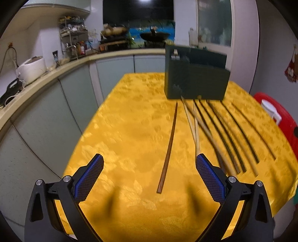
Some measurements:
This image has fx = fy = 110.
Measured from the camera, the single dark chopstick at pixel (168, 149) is 8.0 inches away.
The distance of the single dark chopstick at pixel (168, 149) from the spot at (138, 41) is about 59.0 inches.
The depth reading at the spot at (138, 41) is 47.1 inches.
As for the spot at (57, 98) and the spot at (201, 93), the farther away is the spot at (57, 98).
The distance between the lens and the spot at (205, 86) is 12.1 inches.
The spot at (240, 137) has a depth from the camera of 8.3 inches.
